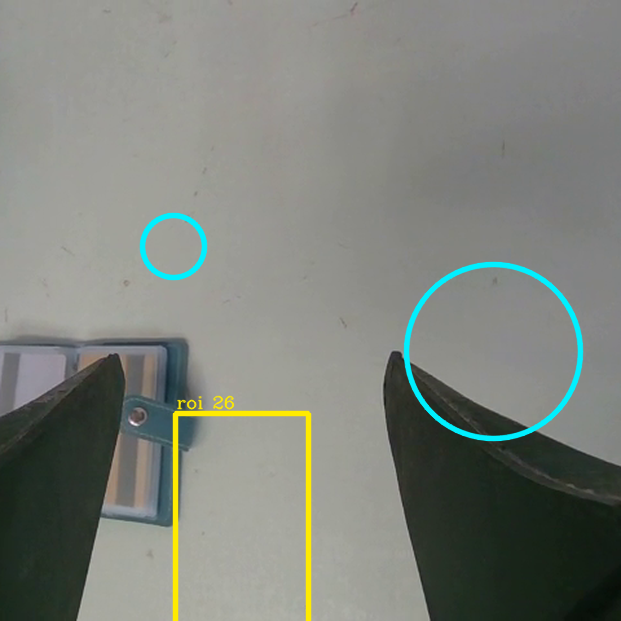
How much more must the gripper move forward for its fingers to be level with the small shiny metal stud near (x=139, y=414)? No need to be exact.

6 centimeters.

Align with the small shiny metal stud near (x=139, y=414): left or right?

Left.

